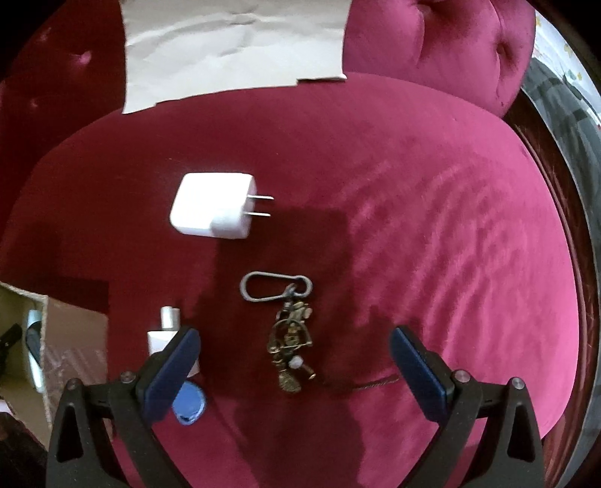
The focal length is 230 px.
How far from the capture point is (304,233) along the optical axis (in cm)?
16.0

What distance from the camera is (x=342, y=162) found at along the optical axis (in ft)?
0.587

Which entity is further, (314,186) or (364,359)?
(314,186)

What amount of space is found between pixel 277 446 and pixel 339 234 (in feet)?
0.515

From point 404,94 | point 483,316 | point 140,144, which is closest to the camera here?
point 483,316

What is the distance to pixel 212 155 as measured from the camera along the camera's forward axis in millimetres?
181

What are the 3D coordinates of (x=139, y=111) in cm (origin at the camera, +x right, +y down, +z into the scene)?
(-21.9, -20.6, 21.3)

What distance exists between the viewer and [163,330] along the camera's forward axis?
11.9cm

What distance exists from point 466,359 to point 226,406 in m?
0.184

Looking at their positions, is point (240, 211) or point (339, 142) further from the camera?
point (339, 142)

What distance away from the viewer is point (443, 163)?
0.606 feet

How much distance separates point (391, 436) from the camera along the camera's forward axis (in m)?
0.120

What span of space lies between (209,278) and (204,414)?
98 millimetres

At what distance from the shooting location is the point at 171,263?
0.153 m

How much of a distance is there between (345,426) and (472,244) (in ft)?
0.589

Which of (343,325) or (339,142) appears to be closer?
(343,325)

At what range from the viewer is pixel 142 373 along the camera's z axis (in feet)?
0.208

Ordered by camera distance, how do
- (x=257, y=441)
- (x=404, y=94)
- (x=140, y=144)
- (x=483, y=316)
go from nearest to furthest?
(x=257, y=441) → (x=483, y=316) → (x=140, y=144) → (x=404, y=94)

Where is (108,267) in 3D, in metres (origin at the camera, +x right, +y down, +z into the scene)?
(-0.163, 0.007, 0.150)

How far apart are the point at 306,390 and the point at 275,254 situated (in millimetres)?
93

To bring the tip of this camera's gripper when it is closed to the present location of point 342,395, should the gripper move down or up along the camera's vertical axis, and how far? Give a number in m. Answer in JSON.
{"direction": "down", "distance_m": 0.052}

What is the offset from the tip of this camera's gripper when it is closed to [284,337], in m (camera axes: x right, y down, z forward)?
(-0.009, 0.012, 0.010)

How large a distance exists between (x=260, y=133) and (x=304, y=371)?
0.654 ft

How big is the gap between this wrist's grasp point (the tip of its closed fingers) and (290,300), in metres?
0.019

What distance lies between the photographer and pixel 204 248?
15.7 centimetres

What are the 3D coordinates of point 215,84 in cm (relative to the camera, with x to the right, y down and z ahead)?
(-10.3, -22.0, 21.4)

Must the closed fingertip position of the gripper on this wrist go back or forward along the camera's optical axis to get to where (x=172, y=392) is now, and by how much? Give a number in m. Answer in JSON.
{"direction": "back", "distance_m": 0.057}
